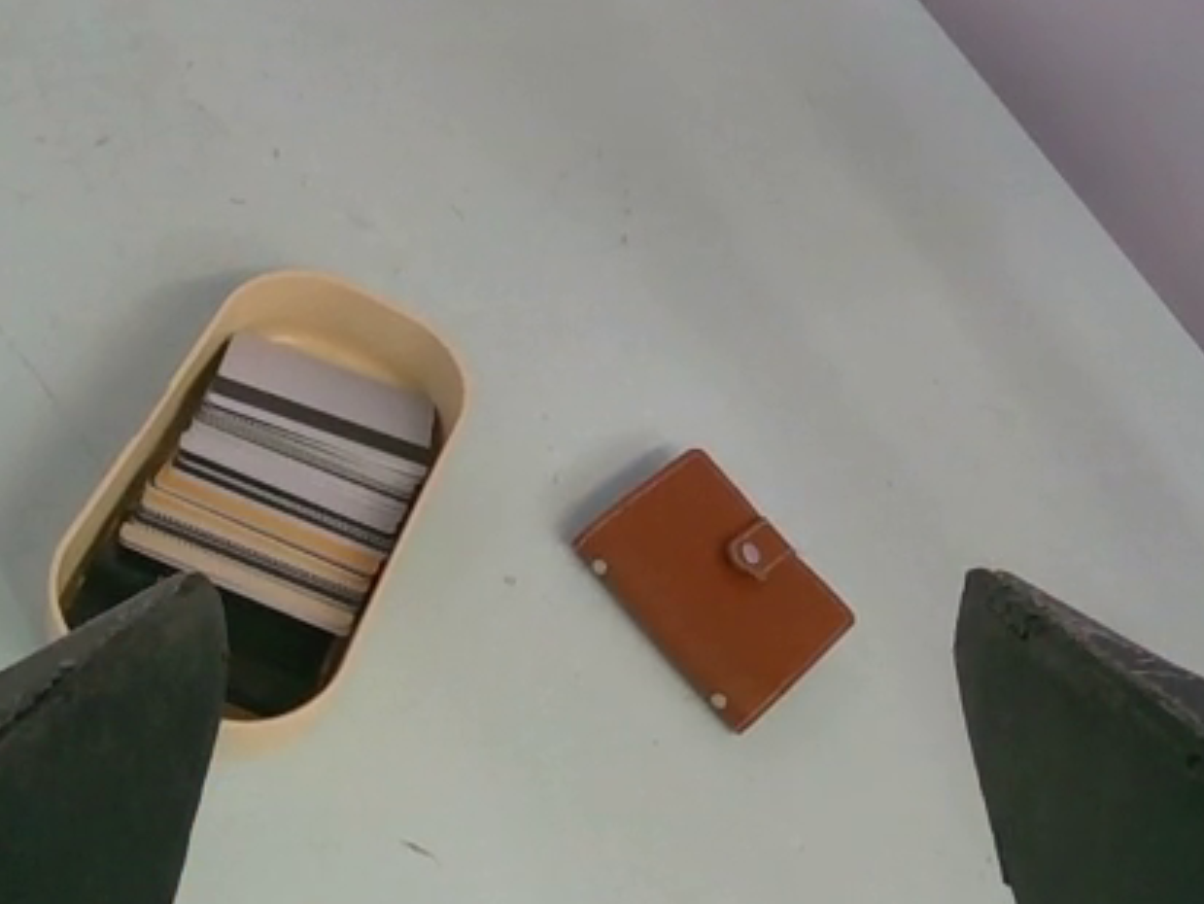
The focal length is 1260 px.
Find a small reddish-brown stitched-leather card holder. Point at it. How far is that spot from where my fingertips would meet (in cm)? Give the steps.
Where the fingertips would meet: at (588, 594), depth ≈ 14.9 cm
Small reddish-brown stitched-leather card holder: at (692, 558), depth ≈ 52.6 cm
Ahead = object depth − fingertip depth = 52.6 − 14.9 = 37.7 cm
Right of the fingertips ≈ 4.0 cm
Down from the fingertips ≈ 3.0 cm
Straight-line distance = √(ahead² + right² + down²) = √(37.7² + 4.0² + 3.0²) = 38.0 cm
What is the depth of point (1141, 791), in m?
0.098
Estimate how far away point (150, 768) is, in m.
0.122
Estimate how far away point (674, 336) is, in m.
0.619
